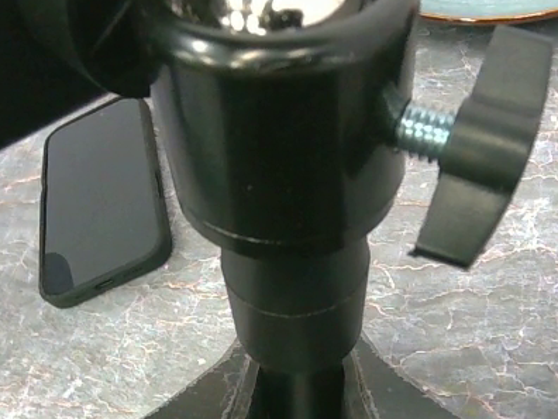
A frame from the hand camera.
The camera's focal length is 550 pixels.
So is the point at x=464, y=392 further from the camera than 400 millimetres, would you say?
nope

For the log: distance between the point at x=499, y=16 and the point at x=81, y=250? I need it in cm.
25.3 centimetres

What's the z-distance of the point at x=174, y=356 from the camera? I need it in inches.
10.0 inches

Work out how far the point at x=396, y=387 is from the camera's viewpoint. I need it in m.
0.091 metres

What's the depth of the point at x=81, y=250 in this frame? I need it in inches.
12.1 inches

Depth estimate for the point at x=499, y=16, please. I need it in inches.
11.1 inches

